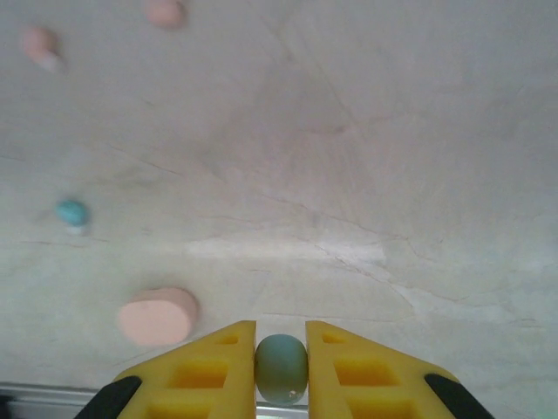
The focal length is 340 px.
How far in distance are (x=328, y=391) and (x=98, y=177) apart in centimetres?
24.4

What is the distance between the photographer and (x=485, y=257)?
238 mm

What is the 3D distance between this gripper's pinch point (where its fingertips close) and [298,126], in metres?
0.159

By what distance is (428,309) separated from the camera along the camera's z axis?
0.256m

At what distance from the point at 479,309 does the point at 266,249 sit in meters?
0.163

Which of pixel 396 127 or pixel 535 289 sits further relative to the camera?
pixel 535 289

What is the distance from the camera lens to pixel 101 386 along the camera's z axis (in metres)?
0.320

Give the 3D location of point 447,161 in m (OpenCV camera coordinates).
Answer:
(0.111, -0.031, 0.220)

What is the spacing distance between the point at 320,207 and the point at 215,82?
0.108m

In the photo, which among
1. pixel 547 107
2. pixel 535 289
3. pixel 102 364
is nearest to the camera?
pixel 547 107

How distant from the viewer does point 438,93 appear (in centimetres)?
20.7

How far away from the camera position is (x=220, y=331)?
0.082 meters

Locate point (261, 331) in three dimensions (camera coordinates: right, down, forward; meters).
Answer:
(-0.011, 0.098, 0.279)

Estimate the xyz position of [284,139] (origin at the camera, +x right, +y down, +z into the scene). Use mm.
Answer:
(6, -47, 227)

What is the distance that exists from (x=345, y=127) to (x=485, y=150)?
0.089 meters

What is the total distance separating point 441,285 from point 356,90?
151 mm

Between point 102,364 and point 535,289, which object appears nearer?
point 535,289

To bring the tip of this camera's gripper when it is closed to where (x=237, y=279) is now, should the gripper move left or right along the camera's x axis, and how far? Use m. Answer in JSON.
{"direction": "left", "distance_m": 0.030}

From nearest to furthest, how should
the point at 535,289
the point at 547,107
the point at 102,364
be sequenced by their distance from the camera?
the point at 547,107, the point at 535,289, the point at 102,364

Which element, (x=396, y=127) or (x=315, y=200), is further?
(x=315, y=200)

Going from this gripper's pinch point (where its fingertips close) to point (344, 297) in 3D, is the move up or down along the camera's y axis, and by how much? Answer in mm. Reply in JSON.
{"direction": "down", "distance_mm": 31}

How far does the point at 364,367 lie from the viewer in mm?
70

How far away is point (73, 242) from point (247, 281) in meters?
0.143

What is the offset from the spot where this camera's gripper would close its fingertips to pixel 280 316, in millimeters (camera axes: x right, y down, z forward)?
(3, 49, 179)

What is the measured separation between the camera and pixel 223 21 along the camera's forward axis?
0.208 meters

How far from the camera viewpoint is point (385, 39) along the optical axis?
0.661ft

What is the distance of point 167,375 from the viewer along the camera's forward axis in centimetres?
6.5
